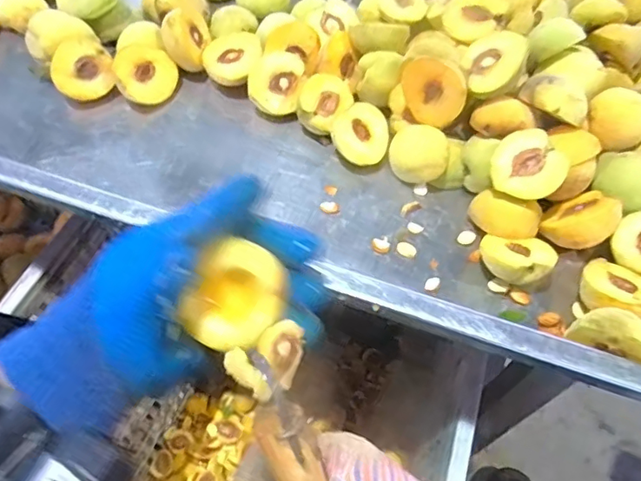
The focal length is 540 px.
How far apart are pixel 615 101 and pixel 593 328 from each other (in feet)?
0.73

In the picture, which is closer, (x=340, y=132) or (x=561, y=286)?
(x=561, y=286)

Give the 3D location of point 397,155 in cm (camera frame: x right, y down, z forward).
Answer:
(7.3, -8.0, 51.2)

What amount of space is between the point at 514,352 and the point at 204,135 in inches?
13.90

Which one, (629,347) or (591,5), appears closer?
(629,347)

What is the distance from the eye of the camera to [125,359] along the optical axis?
0.26m

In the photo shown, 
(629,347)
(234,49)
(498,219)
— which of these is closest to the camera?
(629,347)

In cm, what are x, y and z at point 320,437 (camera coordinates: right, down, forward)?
(0.0, 9.6, 26.3)

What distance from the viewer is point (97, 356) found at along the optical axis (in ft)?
0.83

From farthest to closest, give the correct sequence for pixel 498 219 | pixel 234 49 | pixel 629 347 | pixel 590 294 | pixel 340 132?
pixel 234 49 > pixel 340 132 > pixel 498 219 > pixel 590 294 > pixel 629 347

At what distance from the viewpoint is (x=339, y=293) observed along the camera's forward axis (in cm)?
38.8

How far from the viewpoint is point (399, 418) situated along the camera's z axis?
741 mm

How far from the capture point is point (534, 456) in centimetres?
74.6

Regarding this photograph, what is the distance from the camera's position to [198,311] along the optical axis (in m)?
0.29

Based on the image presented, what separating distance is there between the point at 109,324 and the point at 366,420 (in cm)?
53.1

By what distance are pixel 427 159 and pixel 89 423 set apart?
0.37 m

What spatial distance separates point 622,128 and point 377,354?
1.471 ft

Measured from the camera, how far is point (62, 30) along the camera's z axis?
0.55 meters

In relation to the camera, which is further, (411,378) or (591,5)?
(411,378)

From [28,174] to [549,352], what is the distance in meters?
0.42

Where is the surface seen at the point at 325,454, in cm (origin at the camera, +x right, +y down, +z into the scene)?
(0.2, 10.1, 25.6)

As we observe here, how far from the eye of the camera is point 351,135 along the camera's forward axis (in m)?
0.51

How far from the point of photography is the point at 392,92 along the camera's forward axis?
523mm
